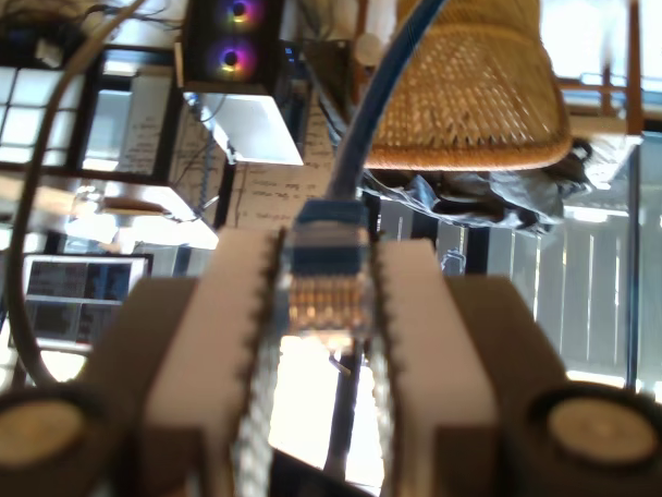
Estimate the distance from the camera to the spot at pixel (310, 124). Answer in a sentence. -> Relative to the camera, the spot at pixel (310, 124) sits at a depth of 8.1 ft.
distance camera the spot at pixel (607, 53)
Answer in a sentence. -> As far as I can tell, the spot at pixel (607, 53) is 6.9 ft from the camera.
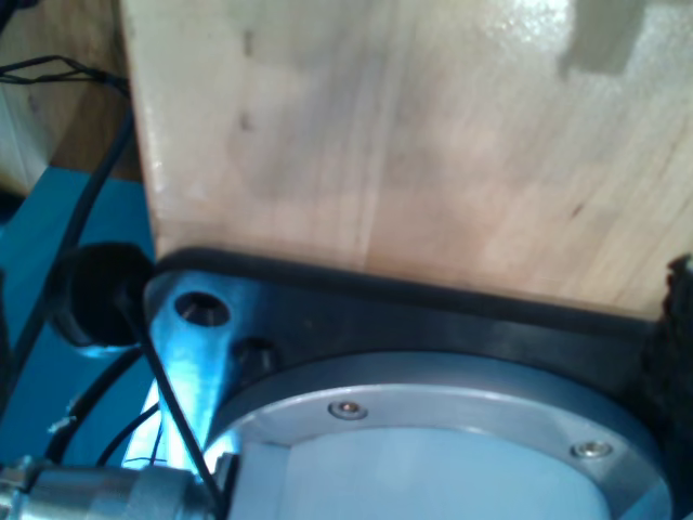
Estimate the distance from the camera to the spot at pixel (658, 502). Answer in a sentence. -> Relative to the camera, the spot at pixel (658, 502) sits at a depth of 0.5 ft.
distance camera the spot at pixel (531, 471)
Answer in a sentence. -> As far as I can tell, the spot at pixel (531, 471) is 0.5 ft from the camera.
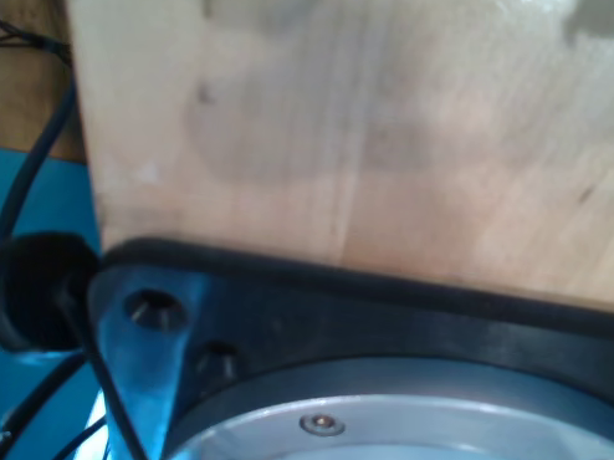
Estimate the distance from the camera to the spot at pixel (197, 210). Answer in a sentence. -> Relative to the camera, the spot at pixel (197, 210) sits at a depth of 0.4 ft.
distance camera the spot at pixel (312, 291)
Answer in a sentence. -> As far as I can tell, the spot at pixel (312, 291) is 0.4 ft from the camera.
